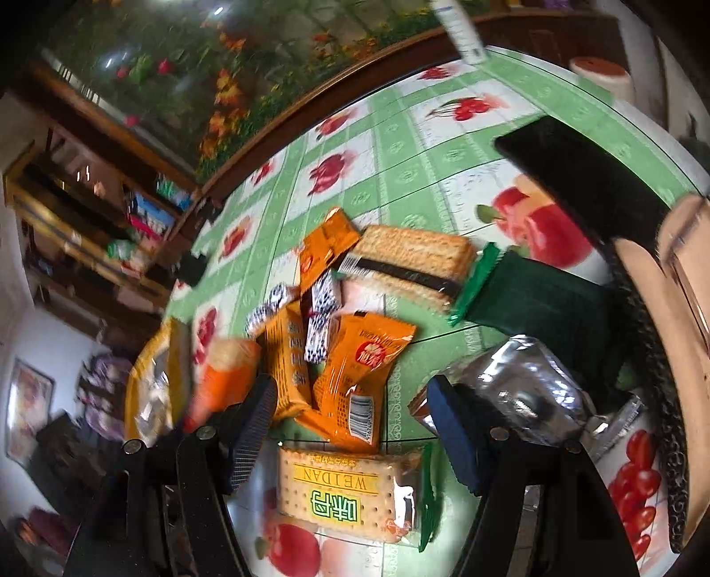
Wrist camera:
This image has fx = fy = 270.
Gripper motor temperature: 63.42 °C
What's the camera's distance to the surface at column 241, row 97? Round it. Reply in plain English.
The camera's distance to the surface at column 241, row 97 comes out to 90 cm.
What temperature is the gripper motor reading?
The gripper motor is reading 63.42 °C.
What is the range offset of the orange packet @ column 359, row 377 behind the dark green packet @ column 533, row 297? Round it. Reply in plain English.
The range offset of the orange packet @ column 359, row 377 beyond the dark green packet @ column 533, row 297 is 3 cm.
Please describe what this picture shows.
A gripper's dark fingers reach towards a scatter of wrapped snacks on a table with a green and white fruit-patterned cover, with shelves in the background.
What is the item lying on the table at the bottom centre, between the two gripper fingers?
It is a packet of crackers in a clear wrapper.
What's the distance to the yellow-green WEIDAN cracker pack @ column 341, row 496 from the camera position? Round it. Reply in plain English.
The yellow-green WEIDAN cracker pack @ column 341, row 496 appears at a camera distance of 12 cm.
